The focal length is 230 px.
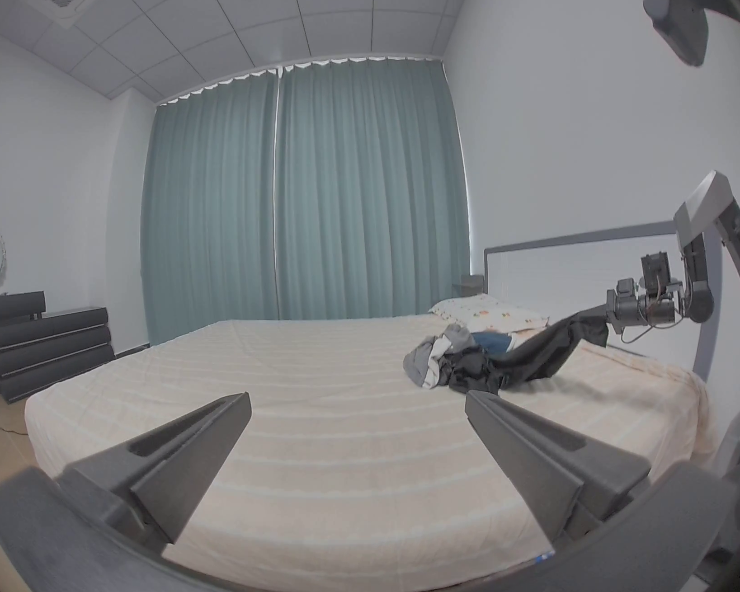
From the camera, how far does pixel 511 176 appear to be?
1235 millimetres

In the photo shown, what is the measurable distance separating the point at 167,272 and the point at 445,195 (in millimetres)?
2807

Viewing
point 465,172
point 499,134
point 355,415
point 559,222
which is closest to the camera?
point 355,415

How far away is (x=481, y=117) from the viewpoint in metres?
1.40

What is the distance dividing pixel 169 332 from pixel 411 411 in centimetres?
261.5

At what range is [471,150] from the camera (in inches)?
65.81

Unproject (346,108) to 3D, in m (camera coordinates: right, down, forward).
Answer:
(-0.195, -1.713, 1.764)

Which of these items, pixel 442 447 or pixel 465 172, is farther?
pixel 465 172

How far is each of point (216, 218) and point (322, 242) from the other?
1061 millimetres

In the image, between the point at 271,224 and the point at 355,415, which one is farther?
the point at 271,224

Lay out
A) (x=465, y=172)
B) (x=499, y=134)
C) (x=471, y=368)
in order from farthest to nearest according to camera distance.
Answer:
(x=465, y=172) → (x=499, y=134) → (x=471, y=368)

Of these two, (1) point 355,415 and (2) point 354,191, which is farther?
(2) point 354,191

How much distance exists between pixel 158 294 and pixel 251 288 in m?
1.15

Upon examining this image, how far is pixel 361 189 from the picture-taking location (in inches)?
73.68

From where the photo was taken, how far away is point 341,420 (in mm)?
513

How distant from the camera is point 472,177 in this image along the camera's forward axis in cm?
175.4

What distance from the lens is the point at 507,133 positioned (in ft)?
3.83

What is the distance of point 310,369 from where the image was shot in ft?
2.60

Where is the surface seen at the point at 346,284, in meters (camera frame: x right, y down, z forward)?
(-0.194, -0.093, 1.967)

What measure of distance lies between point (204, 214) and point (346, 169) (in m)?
1.42

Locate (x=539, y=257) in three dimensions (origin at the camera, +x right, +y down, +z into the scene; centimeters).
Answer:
(88.6, -18.9, 106.6)

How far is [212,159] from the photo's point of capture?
1763 mm

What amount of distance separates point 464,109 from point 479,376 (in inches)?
84.98
